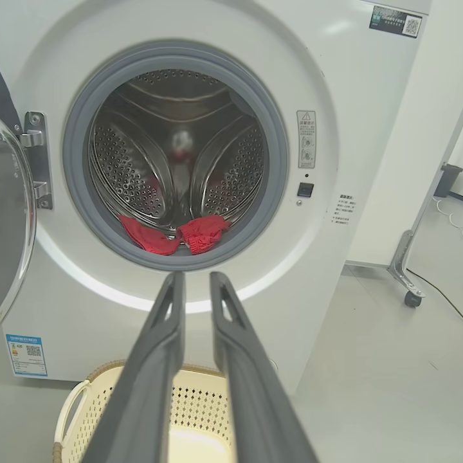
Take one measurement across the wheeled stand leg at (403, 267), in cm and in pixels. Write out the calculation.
Physical span: about 22.2 cm
Edges: (399, 242), (410, 306)
Span in the image = sqrt((410 - 399)^2 + (306 - 242)^2) = 65 px
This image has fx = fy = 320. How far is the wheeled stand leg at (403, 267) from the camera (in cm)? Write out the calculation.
Distance from the camera = focal length * physical span / span in the image = 320 * 22.2 / 65 = 109.3 cm
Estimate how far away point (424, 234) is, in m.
1.637
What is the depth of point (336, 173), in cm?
42.9
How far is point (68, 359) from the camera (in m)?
0.555
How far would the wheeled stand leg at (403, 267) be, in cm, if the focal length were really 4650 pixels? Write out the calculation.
Distance from the camera = focal length * physical span / span in the image = 4650 * 22.2 / 65 = 1588.2 cm
